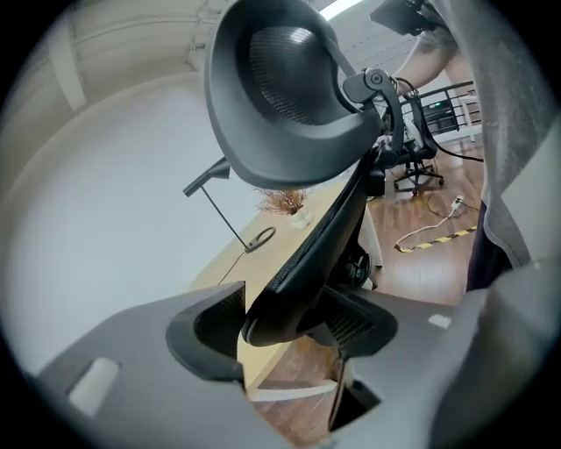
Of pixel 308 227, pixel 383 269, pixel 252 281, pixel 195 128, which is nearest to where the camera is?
pixel 252 281

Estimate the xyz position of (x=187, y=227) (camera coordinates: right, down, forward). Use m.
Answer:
(-0.761, 0.047, 0.926)

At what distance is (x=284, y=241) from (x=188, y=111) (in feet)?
5.030

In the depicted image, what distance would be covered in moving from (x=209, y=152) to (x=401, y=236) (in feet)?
6.239

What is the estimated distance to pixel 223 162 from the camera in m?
0.561

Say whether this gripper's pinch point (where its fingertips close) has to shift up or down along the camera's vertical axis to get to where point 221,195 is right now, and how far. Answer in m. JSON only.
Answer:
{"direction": "up", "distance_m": 0.297}

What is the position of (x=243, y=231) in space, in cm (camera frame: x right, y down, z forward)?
(-34.3, 9.0, 112.9)

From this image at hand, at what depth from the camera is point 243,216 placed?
49.63 inches

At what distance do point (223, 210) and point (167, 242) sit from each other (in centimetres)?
52.9

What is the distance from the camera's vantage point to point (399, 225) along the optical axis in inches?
39.84

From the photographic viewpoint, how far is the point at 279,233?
65.5 cm

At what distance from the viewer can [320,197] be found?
27.27 inches

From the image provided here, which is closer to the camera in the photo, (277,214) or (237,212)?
(277,214)

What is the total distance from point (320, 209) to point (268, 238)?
0.296 meters

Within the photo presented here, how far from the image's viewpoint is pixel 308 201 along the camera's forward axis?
0.766m

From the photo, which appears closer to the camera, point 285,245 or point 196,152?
point 285,245

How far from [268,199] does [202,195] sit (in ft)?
2.642

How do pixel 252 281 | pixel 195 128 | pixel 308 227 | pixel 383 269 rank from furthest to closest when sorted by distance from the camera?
1. pixel 195 128
2. pixel 383 269
3. pixel 308 227
4. pixel 252 281

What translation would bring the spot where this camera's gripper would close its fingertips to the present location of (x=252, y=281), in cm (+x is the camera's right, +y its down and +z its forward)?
(-12.3, 17.2, 36.1)

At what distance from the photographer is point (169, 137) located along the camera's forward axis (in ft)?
2.698

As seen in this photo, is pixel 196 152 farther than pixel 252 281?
Yes

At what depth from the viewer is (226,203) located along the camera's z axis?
116.0 centimetres

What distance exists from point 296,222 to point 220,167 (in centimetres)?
43.7

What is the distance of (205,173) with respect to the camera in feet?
1.834

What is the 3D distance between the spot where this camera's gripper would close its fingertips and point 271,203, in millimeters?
447

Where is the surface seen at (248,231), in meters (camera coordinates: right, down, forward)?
(-0.273, 0.075, 1.044)

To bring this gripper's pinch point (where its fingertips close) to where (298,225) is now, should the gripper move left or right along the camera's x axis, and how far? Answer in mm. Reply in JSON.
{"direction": "right", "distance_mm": 60}
